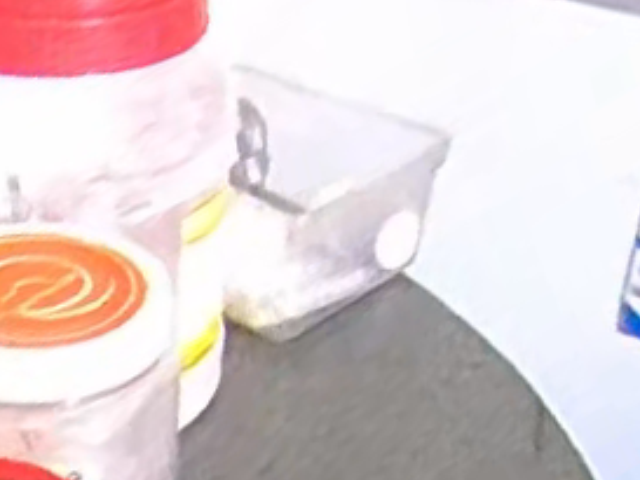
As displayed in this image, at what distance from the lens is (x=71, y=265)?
0.460 metres

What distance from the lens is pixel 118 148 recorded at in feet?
1.700

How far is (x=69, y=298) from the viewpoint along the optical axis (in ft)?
1.462

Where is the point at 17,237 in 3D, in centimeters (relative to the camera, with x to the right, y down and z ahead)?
(-10.0, -0.1, 46.9)

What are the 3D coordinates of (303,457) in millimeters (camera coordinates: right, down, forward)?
(-7, 89, 588)

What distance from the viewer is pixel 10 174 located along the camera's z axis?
52.2cm

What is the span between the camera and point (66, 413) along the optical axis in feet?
1.462

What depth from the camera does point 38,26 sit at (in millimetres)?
521

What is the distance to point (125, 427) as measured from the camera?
459mm

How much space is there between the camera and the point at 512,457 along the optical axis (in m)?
0.586

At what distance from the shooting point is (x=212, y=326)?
23.60 inches

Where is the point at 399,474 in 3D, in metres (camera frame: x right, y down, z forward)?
(0.031, 0.092, 0.564)
